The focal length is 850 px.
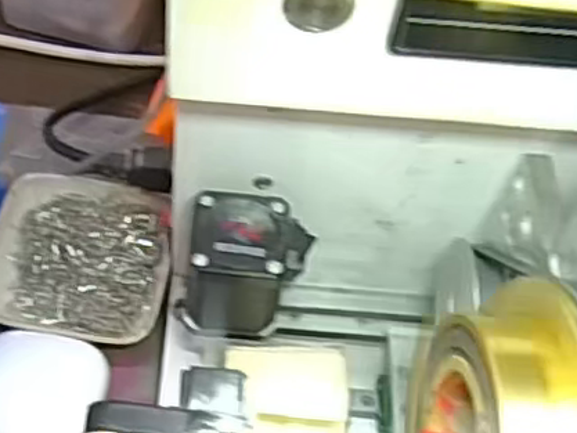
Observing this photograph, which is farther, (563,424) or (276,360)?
(276,360)

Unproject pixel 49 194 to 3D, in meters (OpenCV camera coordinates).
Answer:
(-0.136, -0.013, 0.473)

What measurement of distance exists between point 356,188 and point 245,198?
51 mm

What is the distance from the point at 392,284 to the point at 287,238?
9.7 cm

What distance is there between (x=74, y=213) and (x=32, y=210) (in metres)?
0.024

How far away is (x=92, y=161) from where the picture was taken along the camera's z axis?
434 millimetres

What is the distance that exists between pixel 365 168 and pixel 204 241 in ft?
0.265

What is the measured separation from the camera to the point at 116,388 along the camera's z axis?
41.1cm

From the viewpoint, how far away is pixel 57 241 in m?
0.455

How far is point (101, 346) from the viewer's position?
418 millimetres

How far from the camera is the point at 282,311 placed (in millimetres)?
439

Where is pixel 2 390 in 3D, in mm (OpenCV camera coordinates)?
(-137, 84, 394)

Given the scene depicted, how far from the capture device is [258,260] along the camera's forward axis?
1.159 feet

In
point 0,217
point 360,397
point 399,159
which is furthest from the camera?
point 0,217

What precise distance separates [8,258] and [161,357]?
0.103m

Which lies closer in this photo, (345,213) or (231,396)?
(231,396)

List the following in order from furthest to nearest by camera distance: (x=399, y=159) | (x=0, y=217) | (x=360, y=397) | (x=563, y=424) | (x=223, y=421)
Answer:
1. (x=0, y=217)
2. (x=360, y=397)
3. (x=399, y=159)
4. (x=223, y=421)
5. (x=563, y=424)

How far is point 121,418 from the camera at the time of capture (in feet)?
0.934

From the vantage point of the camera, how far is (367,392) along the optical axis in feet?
1.359

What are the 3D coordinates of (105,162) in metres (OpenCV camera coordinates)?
(-0.095, -0.028, 0.437)

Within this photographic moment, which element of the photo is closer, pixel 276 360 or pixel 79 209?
pixel 276 360

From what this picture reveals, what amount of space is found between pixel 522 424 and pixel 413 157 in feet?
0.512

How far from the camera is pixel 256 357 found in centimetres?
39.2
